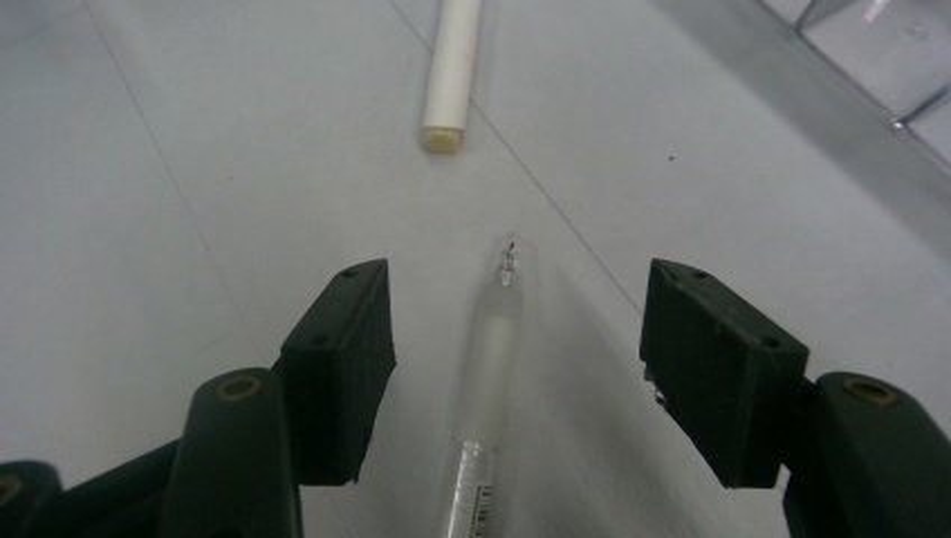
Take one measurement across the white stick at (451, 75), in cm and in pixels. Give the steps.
True size ≈ 1.3 cm
Opposite edges: (429, 73), (471, 78)
Size in pixels = √((471 - 429)² + (78 - 73)²) = 42 px
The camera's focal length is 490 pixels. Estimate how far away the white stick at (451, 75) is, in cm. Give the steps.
Depth = focal length × true size / size in pixels = 490 × 1.3 / 42 = 15.2 cm
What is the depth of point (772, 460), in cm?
7.1
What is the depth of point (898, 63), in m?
0.15
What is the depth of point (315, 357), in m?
0.07
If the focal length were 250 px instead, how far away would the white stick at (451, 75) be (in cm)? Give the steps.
Depth = focal length × true size / size in pixels = 250 × 1.3 / 42 = 7.7 cm
